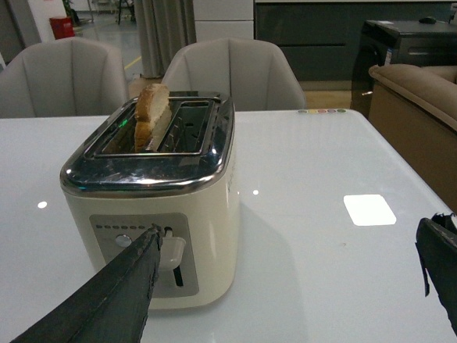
How far does the camera sit from the bread at pixel (x=153, y=112)? Roughly is fine. approx. 34 cm
What's the camera's distance to the toaster at pixel (x=177, y=186)? Roughly is fine. approx. 25 cm
How far is the toaster at pixel (x=177, y=186) laterally from where the fingertips are? Roughly is fine. left by 7 cm
What left-right shift would put the TCP in line with the bread at pixel (x=153, y=112)? Roughly is fine. left by 12 cm
